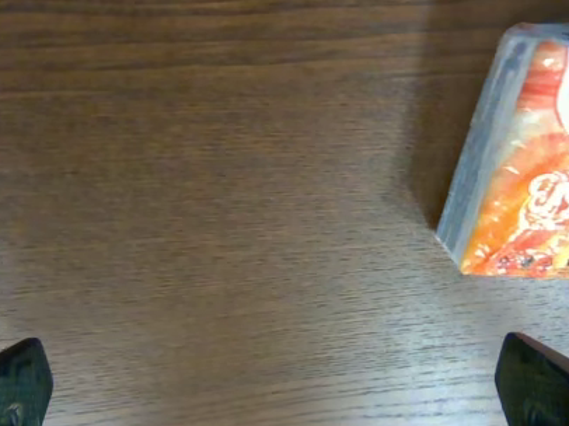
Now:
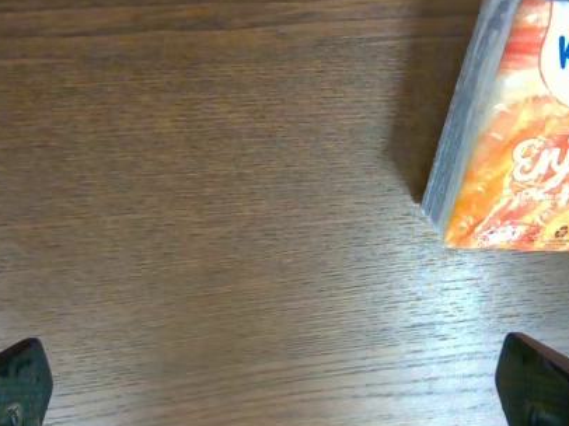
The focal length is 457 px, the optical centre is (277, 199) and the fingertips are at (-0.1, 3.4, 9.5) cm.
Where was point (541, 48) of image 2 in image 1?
[557, 89]
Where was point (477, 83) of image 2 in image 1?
[494, 119]
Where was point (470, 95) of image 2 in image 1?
[487, 131]
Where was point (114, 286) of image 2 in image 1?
[136, 307]
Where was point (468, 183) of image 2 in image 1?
[484, 213]
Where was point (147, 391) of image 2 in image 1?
[163, 410]
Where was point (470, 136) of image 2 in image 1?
[487, 169]
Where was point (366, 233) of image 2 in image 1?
[382, 258]
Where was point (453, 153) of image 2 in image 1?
[470, 185]
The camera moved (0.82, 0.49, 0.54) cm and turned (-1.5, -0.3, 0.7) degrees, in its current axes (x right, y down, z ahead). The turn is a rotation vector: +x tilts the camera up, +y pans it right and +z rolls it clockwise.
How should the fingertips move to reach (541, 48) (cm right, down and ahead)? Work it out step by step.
In image 1: (557, 89)
Lens distortion: small
Without the rotation = (557, 89) rotated by (1.5, 0.3, -0.7) degrees = (561, 72)
Disparity in y = 72 − 48 = 24 px
Pixels from centre = 72 − 199 = -127 px
Depth = (focal length × move down − pixels from centre × move ahead) / disparity = (457 × 0.49 − (-127) × 0.54) / 24 = (223.93 − (-68.58)) / 24 = 292.51 / 24 = 12.2 cm
Right of the camera ≈ 7.2 cm
Down from the camera ≈ -4.1 cm
From the fingertips = (right, down, depth) − fingertips = (7.2, -4.1, 12.2) − (-0.1, 3.4, 9.5) = (7.3, -7.5, 2.7) cm
Between the fingers? no
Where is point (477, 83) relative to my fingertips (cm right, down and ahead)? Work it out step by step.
In image 1: (494, 119)
Lens distortion: small
Without the rotation = (494, 119) rotated by (1.5, 0.3, -0.7) degrees = (497, 104)
Disparity in y = 104 − 83 = 21 px
Pixels from centre = 104 − 199 = -95 px
Depth = (focal length × move down − pixels from centre × move ahead) / disparity = (457 × 0.49 − (-95) × 0.54) / 21 = (223.93 − (-51.3)) / 21 = 275.23 / 21 = 13.1 cm
Right of the camera = (x − centre x) × depth / focal length = (477 − 277) × 13.1 / 457 = 5.7 cm
Down from the camera = (y − centre y) × depth / focal length = (83 − 199) × 13.1 / 457 = -3.3 cm
From the fingertips = (right, down, depth) − fingertips = (5.7, -3.3, 13.1) − (-0.1, 3.4, 9.5) = (5.8, -6.7, 3.6) cm
Between the fingers? no
